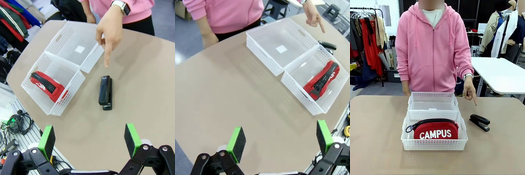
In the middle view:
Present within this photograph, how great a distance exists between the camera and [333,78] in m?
0.54

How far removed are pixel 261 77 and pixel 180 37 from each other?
70.35 inches

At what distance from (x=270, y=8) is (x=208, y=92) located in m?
2.15

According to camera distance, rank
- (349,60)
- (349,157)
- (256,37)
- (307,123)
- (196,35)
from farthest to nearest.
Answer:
1. (196,35)
2. (349,60)
3. (256,37)
4. (307,123)
5. (349,157)

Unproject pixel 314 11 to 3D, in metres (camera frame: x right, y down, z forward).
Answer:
(0.241, -0.363, 0.517)

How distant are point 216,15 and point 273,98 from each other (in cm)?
47.8

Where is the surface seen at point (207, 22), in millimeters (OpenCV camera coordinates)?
(-271, -316, 554)

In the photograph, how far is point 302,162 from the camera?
39.2 centimetres

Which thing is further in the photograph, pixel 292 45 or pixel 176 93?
pixel 292 45

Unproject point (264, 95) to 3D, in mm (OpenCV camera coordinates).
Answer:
(6, 28, 474)

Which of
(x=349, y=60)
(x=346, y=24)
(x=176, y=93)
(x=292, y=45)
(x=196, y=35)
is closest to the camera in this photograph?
(x=176, y=93)

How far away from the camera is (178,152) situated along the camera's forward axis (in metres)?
1.03

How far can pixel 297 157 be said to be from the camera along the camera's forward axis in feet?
1.30

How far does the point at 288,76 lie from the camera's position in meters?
0.45

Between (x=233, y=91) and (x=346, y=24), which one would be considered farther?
(x=346, y=24)

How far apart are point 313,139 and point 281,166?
0.15m

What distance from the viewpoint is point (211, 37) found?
0.63 m

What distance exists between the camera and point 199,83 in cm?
43.6

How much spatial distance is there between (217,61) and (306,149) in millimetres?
467

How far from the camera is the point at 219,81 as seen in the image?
1.501 ft

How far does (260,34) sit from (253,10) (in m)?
0.21

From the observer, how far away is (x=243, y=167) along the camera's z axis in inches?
13.70

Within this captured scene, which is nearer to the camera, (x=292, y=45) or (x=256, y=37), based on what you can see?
(x=256, y=37)
